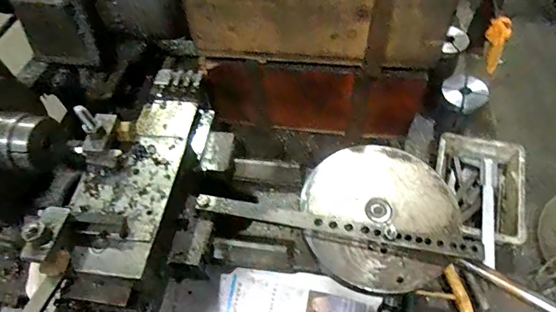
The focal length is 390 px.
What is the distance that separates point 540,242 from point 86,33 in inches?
55.19

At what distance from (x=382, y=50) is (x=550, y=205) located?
1183 millimetres

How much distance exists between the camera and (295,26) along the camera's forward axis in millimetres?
533

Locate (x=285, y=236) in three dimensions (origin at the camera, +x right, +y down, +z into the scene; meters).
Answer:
(0.009, 0.104, 0.500)

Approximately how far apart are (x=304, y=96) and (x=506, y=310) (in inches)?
17.28

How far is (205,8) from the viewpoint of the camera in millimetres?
540

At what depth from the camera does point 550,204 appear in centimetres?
134.7

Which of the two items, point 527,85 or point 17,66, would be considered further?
point 527,85

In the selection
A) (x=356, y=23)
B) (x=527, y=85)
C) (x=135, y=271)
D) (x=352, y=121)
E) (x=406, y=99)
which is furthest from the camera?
(x=527, y=85)

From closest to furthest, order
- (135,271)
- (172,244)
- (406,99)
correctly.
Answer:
(135,271), (172,244), (406,99)

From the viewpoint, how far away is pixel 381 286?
0.430 metres

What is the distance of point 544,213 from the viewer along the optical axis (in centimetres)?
132.4

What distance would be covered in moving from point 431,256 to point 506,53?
1754mm

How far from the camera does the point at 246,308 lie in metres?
0.530

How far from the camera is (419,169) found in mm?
501

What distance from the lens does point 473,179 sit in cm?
62.5

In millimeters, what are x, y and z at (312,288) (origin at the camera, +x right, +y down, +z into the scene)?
(47, 180, 524)

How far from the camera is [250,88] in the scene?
2.358 feet

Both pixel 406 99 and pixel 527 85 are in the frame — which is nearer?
pixel 406 99

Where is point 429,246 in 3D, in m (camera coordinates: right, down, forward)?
(0.168, 0.100, 0.429)

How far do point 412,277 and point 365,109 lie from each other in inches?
11.86

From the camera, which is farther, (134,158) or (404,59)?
(404,59)

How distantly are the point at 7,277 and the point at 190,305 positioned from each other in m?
0.317
